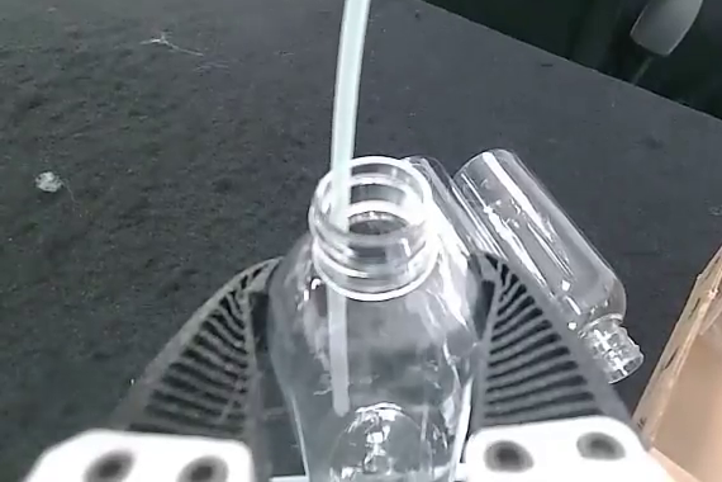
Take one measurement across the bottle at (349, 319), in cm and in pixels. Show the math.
Actual size ≈ 3.9 cm
Edge pixels: (272, 319), (474, 319)
Size in the image = 474 - 272 = 202 px
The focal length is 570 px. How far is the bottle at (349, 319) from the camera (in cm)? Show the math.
Distance from the camera = focal length * actual size / size in the image = 570 * 3.9 / 202 = 11.0 cm
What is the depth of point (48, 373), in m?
0.215
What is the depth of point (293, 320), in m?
0.112
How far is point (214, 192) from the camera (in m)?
0.294
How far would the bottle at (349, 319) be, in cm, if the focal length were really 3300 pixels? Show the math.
Distance from the camera = focal length * actual size / size in the image = 3300 * 3.9 / 202 = 63.7 cm
